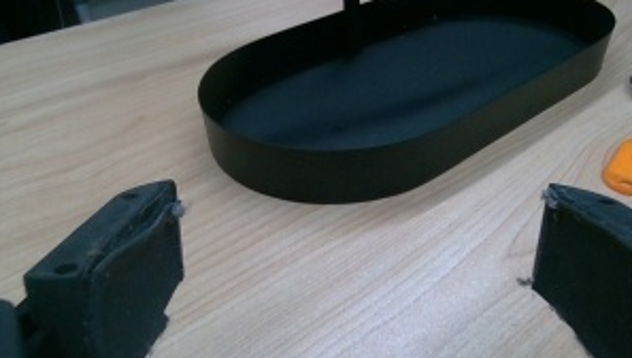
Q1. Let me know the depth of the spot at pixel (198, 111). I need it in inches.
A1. ~12 inches

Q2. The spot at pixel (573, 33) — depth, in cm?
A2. ~35 centimeters

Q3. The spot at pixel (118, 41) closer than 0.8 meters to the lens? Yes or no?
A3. yes

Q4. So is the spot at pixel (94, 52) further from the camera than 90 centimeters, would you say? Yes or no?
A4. no

